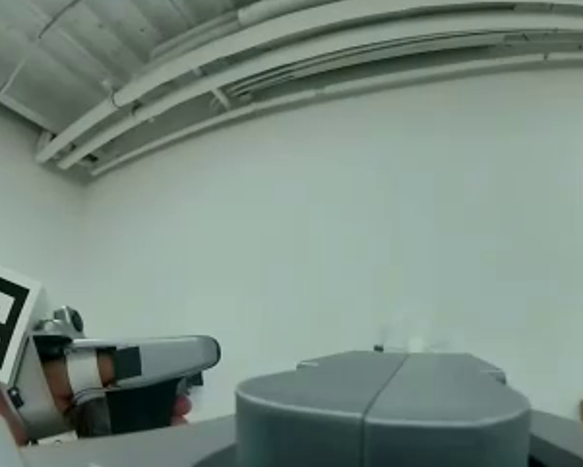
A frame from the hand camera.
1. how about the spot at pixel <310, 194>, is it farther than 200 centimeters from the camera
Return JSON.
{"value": false}
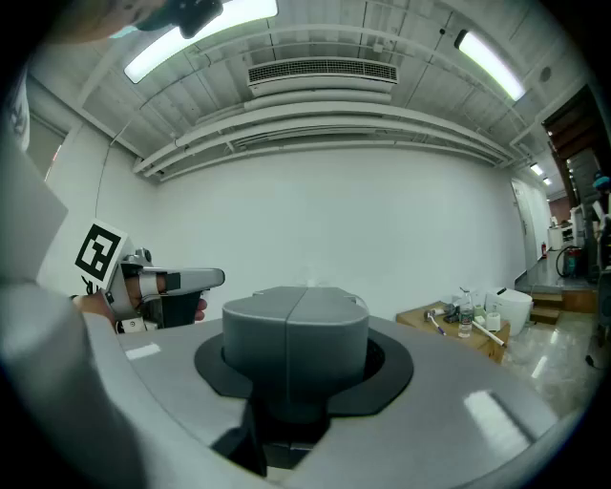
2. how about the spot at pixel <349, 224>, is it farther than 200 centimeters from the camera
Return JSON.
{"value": false}
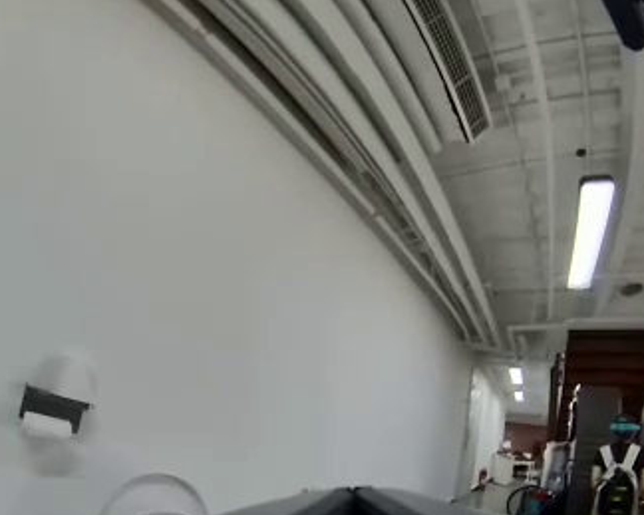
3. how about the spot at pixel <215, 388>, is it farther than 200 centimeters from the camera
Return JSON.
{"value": false}
